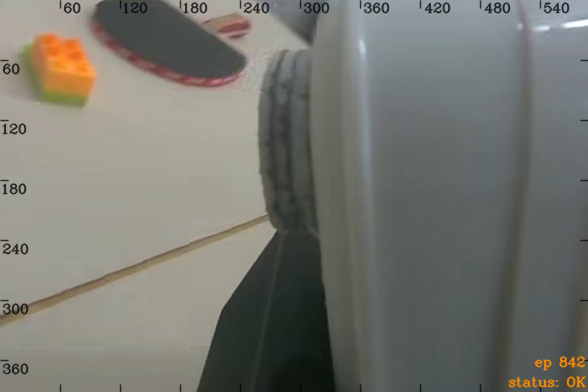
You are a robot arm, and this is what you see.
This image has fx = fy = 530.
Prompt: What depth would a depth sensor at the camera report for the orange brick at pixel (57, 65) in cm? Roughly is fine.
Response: ~33 centimeters.

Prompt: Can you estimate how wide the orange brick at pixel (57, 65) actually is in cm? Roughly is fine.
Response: ~4 centimeters.

